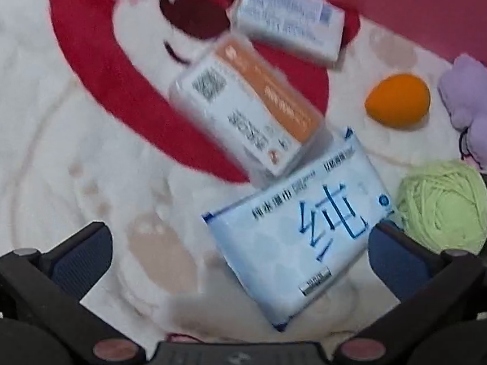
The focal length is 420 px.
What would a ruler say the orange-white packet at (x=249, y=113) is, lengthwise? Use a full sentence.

Measured end to end, the orange-white packet at (x=249, y=113) is approximately 8.8 cm.

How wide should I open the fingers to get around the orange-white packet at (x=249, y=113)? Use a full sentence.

The true width of the orange-white packet at (x=249, y=113) is 5.9 cm.

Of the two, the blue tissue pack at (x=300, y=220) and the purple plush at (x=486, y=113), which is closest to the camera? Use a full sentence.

Depth-wise, of the blue tissue pack at (x=300, y=220) and the purple plush at (x=486, y=113), the nearer is the blue tissue pack.

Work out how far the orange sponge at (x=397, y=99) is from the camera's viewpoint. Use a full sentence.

The orange sponge at (x=397, y=99) sits 28.6 cm from the camera.

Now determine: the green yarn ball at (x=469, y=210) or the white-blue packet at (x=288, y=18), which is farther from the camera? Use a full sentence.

Ranking the green yarn ball at (x=469, y=210) and the white-blue packet at (x=288, y=18) by depth, the farther comes out as the white-blue packet.

